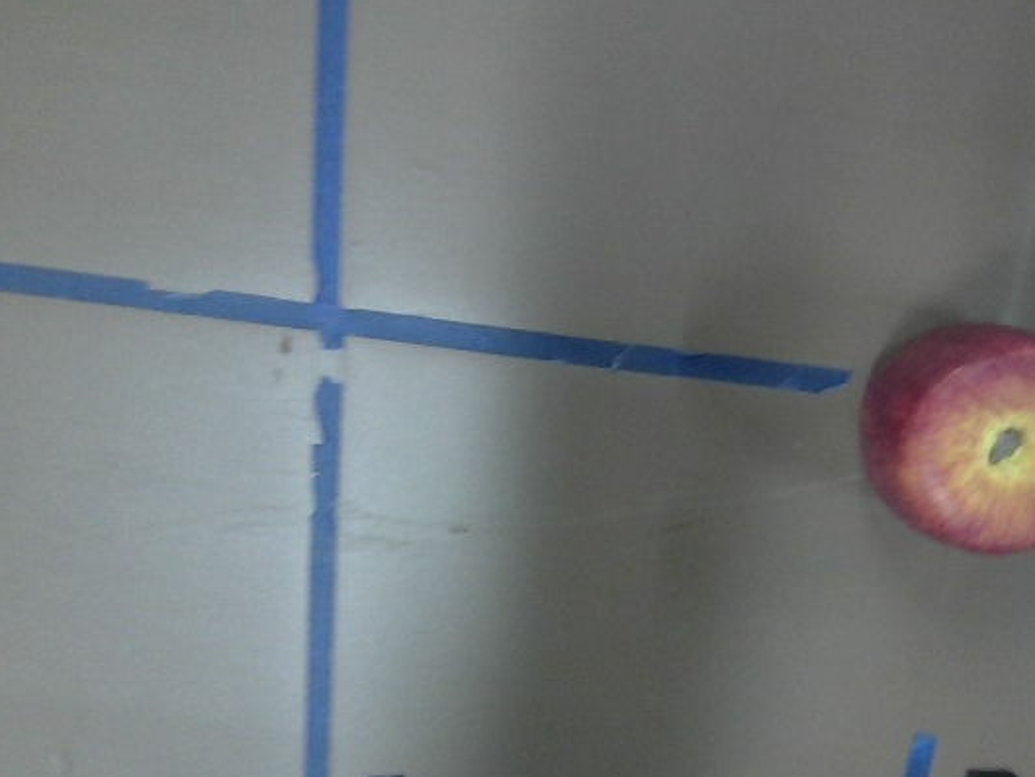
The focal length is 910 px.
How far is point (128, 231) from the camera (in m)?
0.315
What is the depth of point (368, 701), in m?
0.361
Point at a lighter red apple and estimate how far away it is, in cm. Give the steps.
Location: (989, 423)
Edge pixels: (984, 550), (996, 325)
Span in the image = sqrt((996 - 984)**2 + (550 - 325)**2) = 225 px
Actual span ~ 6.8 cm
Distance from the camera = focal length * actual span / span in the image = 910 * 6.8 / 225 = 27.5 cm
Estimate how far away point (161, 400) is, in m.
0.330
